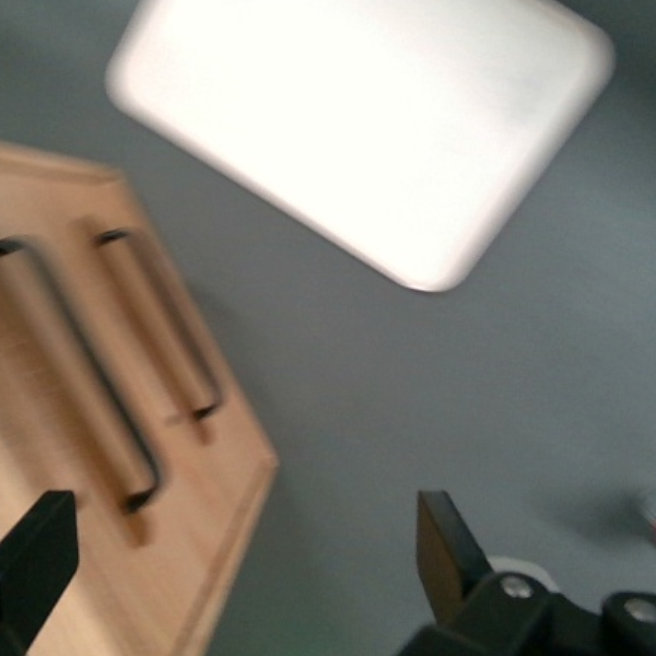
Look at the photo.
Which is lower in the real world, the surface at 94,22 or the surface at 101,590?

the surface at 94,22

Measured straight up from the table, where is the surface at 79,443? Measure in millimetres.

296 millimeters

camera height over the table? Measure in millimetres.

559 millimeters

